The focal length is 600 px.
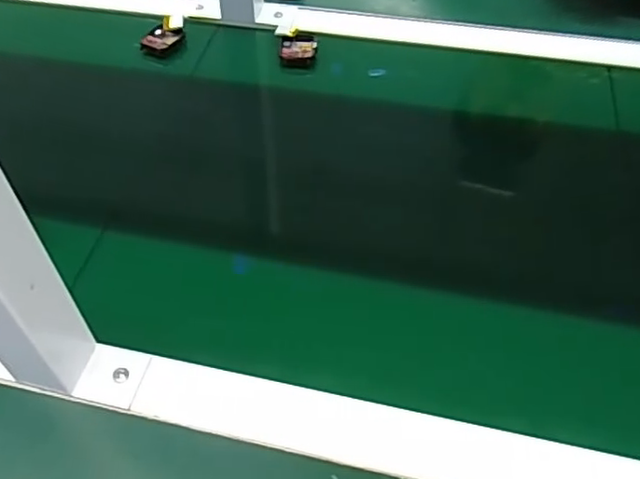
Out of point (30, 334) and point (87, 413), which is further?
point (87, 413)

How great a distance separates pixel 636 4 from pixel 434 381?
1.733 ft

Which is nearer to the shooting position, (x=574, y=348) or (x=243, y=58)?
(x=574, y=348)

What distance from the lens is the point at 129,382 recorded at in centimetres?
38.9

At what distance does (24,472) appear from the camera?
354mm

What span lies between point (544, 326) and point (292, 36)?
14.62 inches

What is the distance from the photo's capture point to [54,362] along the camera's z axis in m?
0.352

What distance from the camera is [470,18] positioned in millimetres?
680

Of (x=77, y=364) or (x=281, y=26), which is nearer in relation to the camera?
(x=77, y=364)

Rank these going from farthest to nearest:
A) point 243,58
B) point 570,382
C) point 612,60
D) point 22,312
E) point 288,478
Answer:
point 243,58 > point 612,60 > point 570,382 > point 288,478 > point 22,312

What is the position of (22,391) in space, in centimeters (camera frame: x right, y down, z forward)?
(-19.0, 9.8, 37.9)

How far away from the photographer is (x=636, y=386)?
1.361 feet

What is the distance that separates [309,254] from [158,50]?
1.452 ft

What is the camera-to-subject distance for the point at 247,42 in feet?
2.182

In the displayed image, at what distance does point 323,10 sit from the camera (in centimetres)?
66.4

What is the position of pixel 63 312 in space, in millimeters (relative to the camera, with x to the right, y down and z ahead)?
(-153, 44, 353)

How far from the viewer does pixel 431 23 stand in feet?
2.089

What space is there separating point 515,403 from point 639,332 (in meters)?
0.102

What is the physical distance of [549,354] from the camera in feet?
1.516

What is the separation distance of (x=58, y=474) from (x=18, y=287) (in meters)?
0.123

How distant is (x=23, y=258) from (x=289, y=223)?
0.662 metres

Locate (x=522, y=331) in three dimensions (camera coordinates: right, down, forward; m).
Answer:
(0.156, 0.070, 0.476)

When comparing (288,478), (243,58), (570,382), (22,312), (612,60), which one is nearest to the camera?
(22,312)
